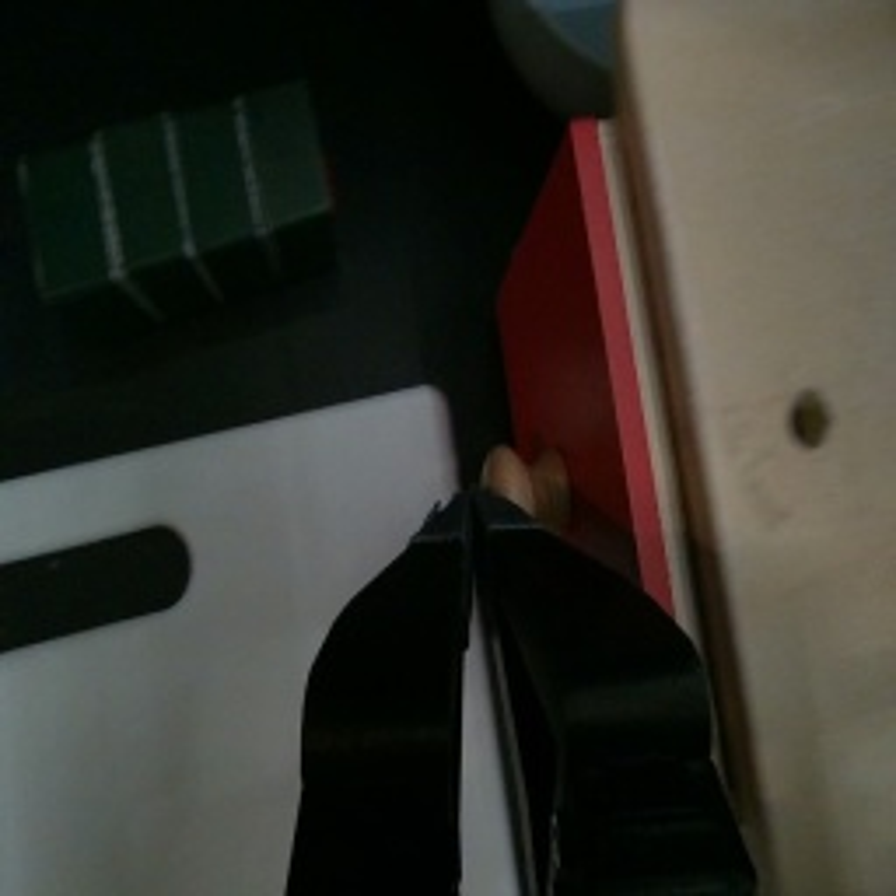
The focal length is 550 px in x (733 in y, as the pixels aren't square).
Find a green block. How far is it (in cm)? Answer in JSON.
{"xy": [281, 127], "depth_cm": 18.5}
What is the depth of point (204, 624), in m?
0.199
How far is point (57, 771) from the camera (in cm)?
18.8
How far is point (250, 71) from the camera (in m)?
0.228
